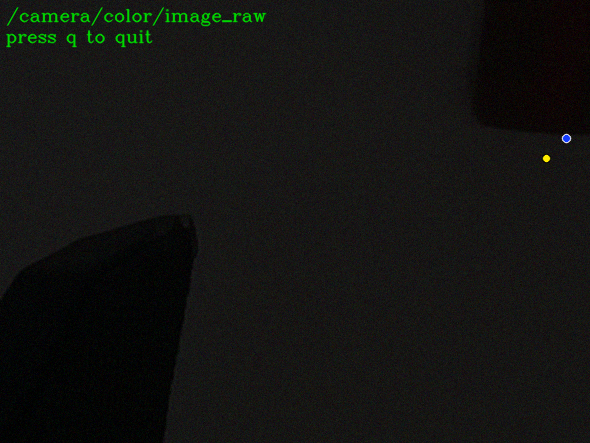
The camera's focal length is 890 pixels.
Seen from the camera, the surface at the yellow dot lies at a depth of 0.247 meters.
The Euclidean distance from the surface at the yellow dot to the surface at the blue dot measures 0.014 meters.
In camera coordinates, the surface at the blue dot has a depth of 0.255 meters.
